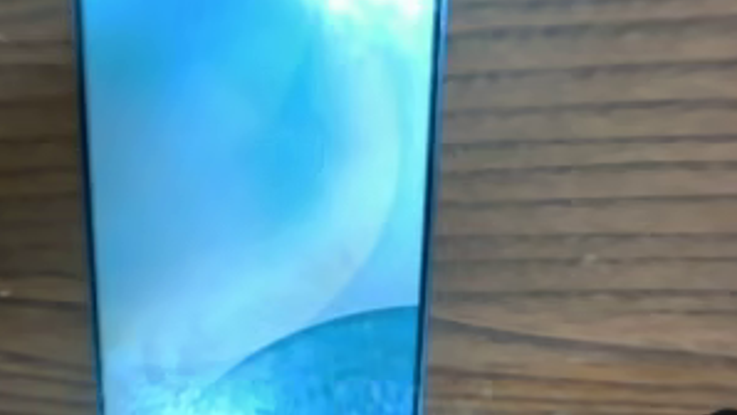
Q1. From where this photo was taken, how far away is the spot at (253, 238)? Use a full sentence.
A1. The depth of the spot at (253, 238) is 0.175 m.

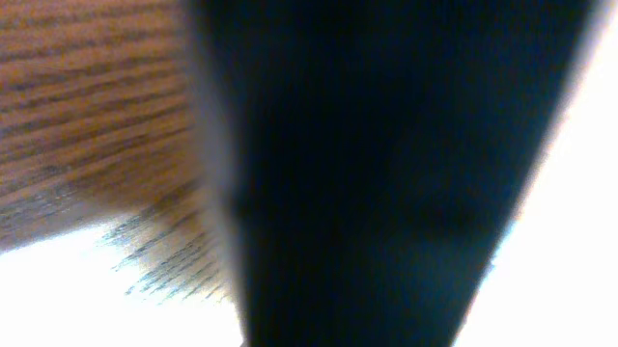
Q2. From where this photo was taken, how far away is the spot at (80, 208)? Use a full sentence.
A2. The depth of the spot at (80, 208) is 0.064 m.

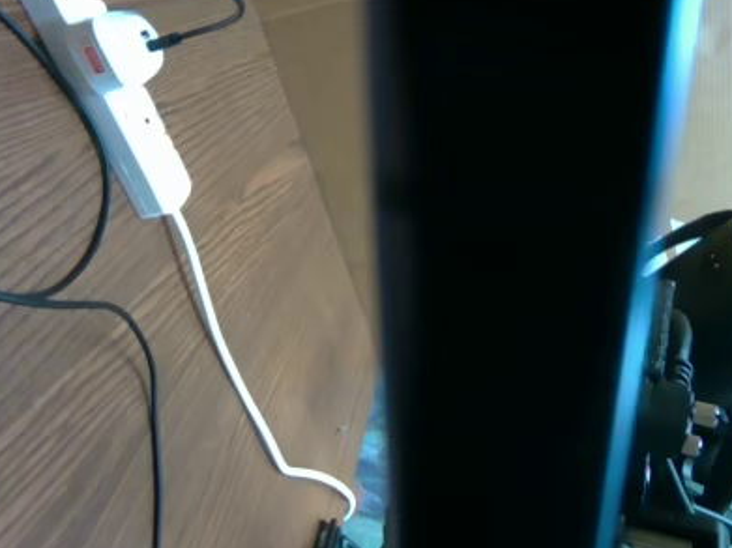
Q3. From where this photo was taken, how far away is the spot at (72, 397)? Use a full sentence.
A3. The depth of the spot at (72, 397) is 0.424 m.

